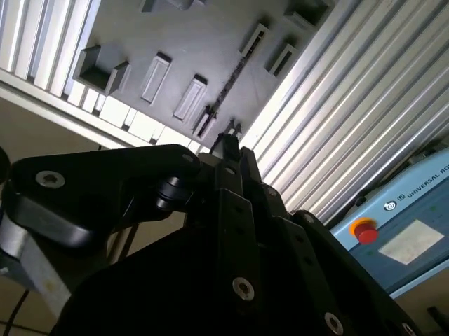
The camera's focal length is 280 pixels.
Query: Width across the red button, please. Answer in millimeters.
Result: 27 mm
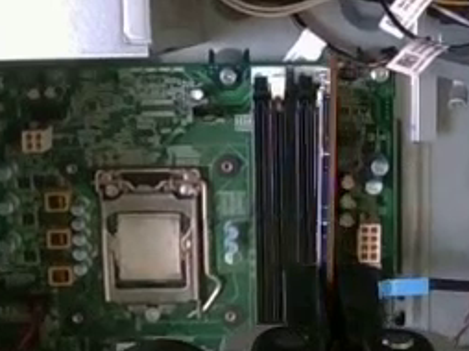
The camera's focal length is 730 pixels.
Query: Width across the CPU socket, please. Answer in millimeters.
Result: 48 mm
